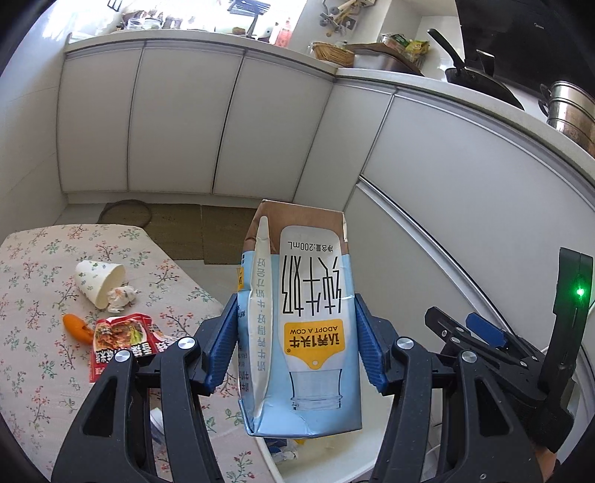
The picture puts the surface at x=298, y=372 at a depth of 91 millimeters.
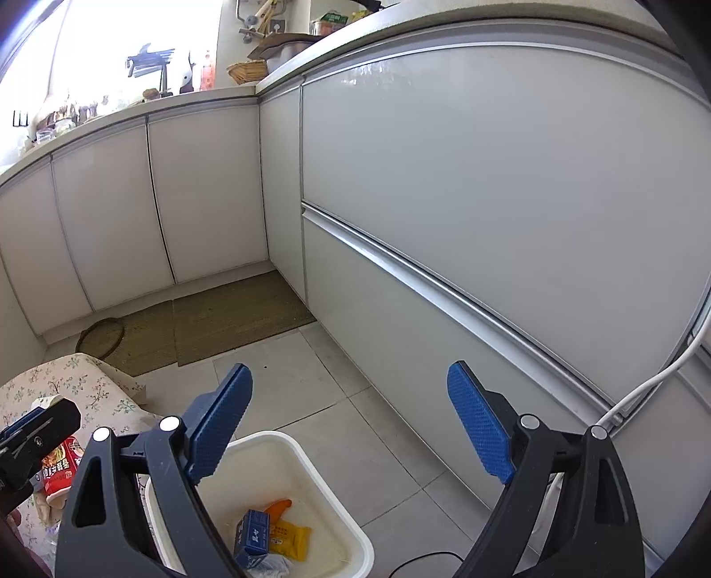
The picture puts the surface at x=341, y=322 at a depth of 633 millimeters.
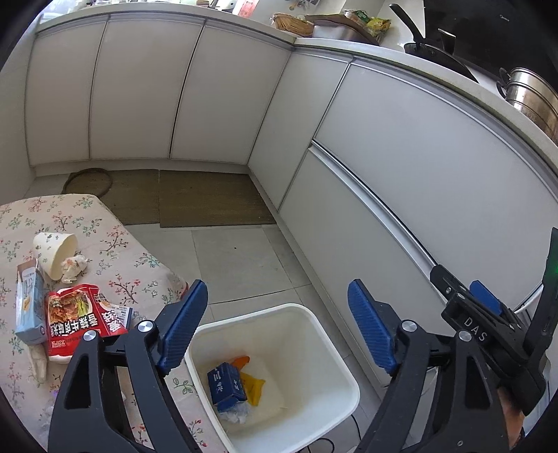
The picture puts the surface at x=143, y=213 at a depth of 686 millimeters.
